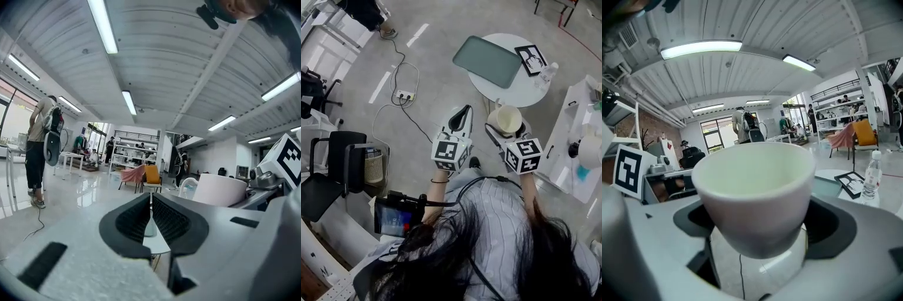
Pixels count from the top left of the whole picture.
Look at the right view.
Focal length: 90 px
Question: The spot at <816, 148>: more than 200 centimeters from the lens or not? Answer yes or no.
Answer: Yes

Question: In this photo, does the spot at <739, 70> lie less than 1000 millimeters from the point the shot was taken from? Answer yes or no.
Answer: No

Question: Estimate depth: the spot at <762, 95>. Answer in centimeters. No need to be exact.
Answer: Approximately 334 centimeters

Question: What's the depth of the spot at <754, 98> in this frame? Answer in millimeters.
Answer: Approximately 3942 millimeters

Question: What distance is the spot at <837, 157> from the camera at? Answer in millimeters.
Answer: Approximately 1704 millimeters

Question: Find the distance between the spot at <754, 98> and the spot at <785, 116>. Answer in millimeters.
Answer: Approximately 2631 millimeters

